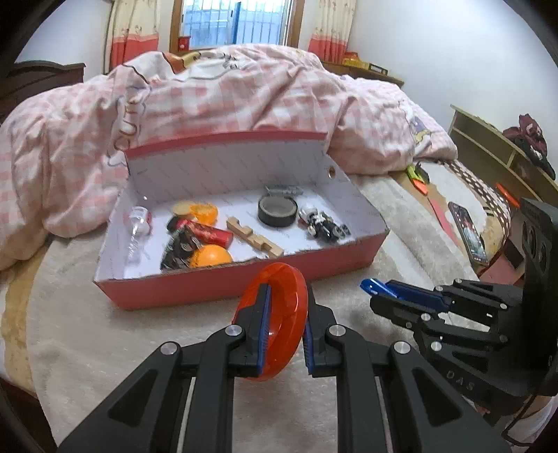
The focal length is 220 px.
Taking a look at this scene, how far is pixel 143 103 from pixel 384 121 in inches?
16.58

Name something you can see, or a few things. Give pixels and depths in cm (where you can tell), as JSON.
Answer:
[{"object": "rumpled pink checked quilt", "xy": [243, 94], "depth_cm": 25.9}, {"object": "black tape roll", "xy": [277, 209], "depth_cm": 25.4}, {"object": "wooden shelf", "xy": [488, 146]}, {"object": "orange ball", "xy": [210, 256], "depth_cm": 16.9}, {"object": "wooden block", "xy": [254, 237], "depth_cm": 23.0}, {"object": "red can", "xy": [209, 233], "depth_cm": 22.0}]

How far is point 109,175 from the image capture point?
0.213 metres

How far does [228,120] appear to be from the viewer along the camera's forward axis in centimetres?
25.9

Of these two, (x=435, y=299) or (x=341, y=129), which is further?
(x=341, y=129)

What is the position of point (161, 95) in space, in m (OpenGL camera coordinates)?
(-0.168, 0.191, -0.213)

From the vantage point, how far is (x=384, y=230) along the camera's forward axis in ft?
0.661

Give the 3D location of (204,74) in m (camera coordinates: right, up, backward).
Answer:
(-0.121, 0.243, -0.242)

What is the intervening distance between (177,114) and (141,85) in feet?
0.339

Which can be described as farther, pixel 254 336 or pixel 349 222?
pixel 349 222

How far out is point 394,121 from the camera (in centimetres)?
37.8

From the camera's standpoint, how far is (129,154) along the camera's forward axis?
0.656 ft

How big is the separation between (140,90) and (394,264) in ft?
1.426

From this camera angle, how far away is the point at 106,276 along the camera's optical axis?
0.459 feet

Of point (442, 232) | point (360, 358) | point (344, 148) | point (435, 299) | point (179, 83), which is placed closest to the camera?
point (360, 358)

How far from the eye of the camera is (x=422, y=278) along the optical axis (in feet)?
0.725

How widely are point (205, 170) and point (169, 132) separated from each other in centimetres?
7.6

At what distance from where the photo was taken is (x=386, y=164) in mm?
365
